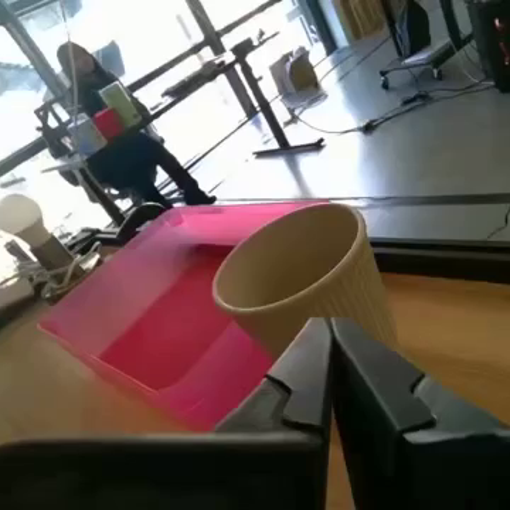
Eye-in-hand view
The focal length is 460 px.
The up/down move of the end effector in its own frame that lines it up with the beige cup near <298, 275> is 5.0 cm down.
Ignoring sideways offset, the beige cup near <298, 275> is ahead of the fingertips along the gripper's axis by 15.2 cm.
